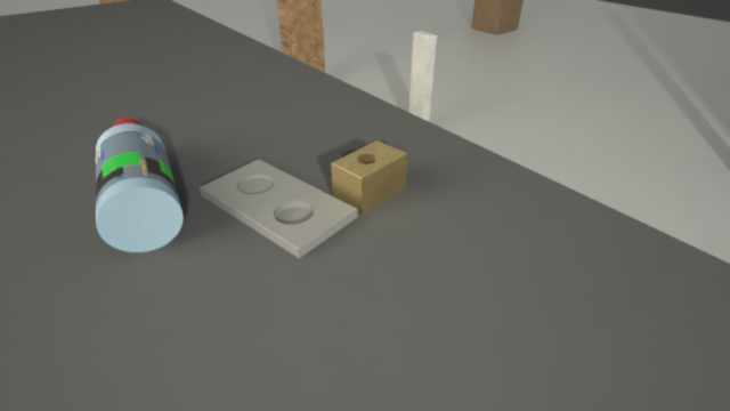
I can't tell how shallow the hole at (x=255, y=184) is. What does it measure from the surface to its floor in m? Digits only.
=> 0.004
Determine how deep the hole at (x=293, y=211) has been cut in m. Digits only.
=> 0.008
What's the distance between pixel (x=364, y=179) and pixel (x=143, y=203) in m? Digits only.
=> 0.173
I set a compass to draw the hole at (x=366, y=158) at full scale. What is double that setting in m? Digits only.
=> 0.019
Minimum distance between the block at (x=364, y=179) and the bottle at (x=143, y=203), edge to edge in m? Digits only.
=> 0.129
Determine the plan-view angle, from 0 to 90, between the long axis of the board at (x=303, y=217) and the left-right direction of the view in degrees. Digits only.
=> 40
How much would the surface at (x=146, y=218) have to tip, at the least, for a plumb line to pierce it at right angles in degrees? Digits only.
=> 90
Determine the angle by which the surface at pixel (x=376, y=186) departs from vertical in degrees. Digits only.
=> 0
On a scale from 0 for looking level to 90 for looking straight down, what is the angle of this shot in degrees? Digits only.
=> 36
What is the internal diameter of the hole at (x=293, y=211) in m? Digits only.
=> 0.035
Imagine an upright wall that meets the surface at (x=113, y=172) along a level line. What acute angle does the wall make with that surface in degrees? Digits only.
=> 70
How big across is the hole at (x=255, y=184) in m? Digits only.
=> 0.035
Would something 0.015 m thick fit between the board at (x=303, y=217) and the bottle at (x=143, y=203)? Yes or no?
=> Yes.
